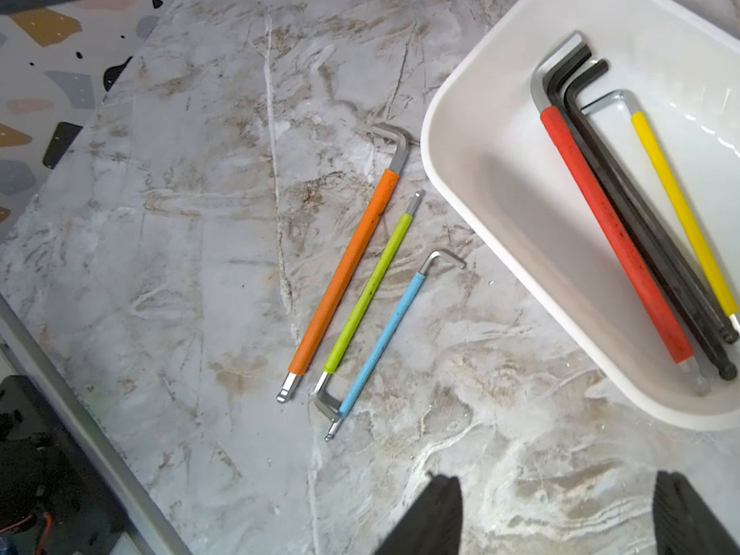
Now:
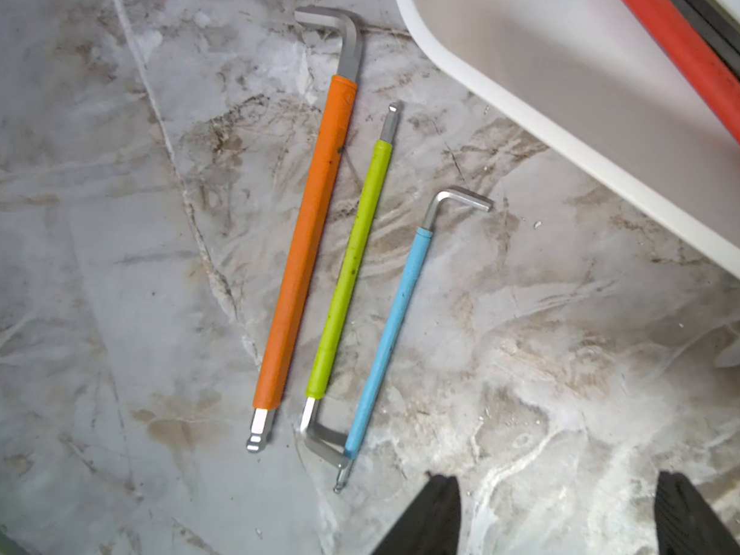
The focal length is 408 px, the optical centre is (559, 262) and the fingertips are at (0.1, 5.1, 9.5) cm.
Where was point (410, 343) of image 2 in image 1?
[396, 347]
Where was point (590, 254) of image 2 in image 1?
[520, 307]
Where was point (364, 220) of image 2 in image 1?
[385, 261]
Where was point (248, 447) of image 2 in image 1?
[278, 398]
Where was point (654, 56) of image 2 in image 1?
[576, 194]
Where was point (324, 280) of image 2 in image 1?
[351, 296]
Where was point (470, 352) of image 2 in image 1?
[432, 359]
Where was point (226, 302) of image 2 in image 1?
[287, 299]
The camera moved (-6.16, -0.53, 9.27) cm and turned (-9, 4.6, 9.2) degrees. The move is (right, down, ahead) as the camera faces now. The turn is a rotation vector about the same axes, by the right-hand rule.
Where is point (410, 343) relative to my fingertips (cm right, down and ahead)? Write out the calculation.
In image 1: (396, 347)
Lens distortion: small
Corrected for the turn = (396, 347) rotated by (9, -4.6, -9.2) degrees = (372, 311)
Shift in x = 372 - 410 = -38 px
Pixels from centre = 372 - 559 = -187 px
Depth = (focal length * move right - pixels from centre * move ahead) / shift = (408 * (-6.16) - (-187) * 9.27) / (-38) = (-2513.28 - (-1733.49)) / (-38) = -779.79 / (-38) = 20.5 cm
Right of the camera ~ -7.5 cm
Down from the camera ~ 3.8 cm
Offset = (right, down, depth) - fingertips = (-7.5, 3.8, 20.5) - (0.1, 5.1, 9.5) = (-7.6, -1.3, 11.0) cm
Is that point where the fingertips would close? no
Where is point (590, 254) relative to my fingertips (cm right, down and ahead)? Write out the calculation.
In image 1: (520, 307)
Lens distortion: small
Corrected for the turn = (520, 307) rotated by (9, -4.6, -9.2) degrees = (490, 251)
Shift in x = 490 - 590 = -100 px
Pixels from centre = 490 - 559 = -69 px
Depth = (focal length * move right - pixels from centre * move ahead) / shift = (408 * (-6.16) - (-69) * 9.27) / (-100) = (-2513.28 - (-639.63)) / (-100) = -1873.65 / (-100) = 18.7 cm
Right of the camera = (x - centre x) * depth / focal length = (590 - 559) * 18.7 / 408 = 1.4 cm
Down from the camera = (y - centre y) * depth / focal length = (254 - 262) * 18.7 / 408 = -0.4 cm
Offset = (right, down, depth) - fingertips = (1.4, -0.4, 18.7) - (0.1, 5.1, 9.5) = (1.3, -5.5, 9.2) cm
Is that point where the fingertips would close? no
